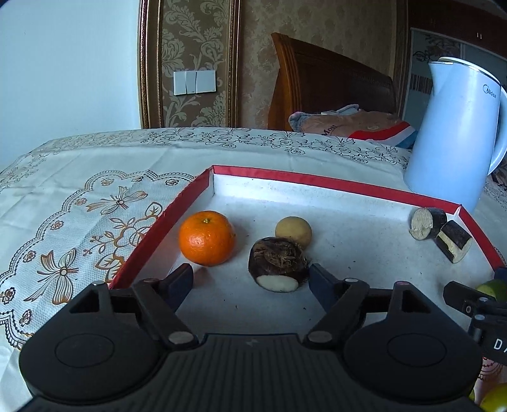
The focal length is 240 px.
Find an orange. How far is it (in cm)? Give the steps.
Position in the image: (206, 238)
Edge pixels: (178, 238), (234, 238)
Apparent size = 234 - 178 = 56 px
Real size: about 4.1 cm
Depth = focal length * real size / apparent size = 240 * 4.1 / 56 = 17.6 cm
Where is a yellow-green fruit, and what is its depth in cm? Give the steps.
Position in the image: (293, 228)
Edge pixels: (278, 222), (311, 237)
Apparent size = sqrt((311 - 278)^2 + (237 - 222)^2) = 36 px
Real size: about 3.0 cm
Depth = focal length * real size / apparent size = 240 * 3.0 / 36 = 20.0 cm
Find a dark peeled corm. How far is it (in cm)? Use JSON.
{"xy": [277, 262], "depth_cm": 15.2}
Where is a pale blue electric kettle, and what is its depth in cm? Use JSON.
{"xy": [447, 140], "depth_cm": 24.2}
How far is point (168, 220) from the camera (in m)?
0.18
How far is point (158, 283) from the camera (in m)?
0.10
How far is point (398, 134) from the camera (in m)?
1.24
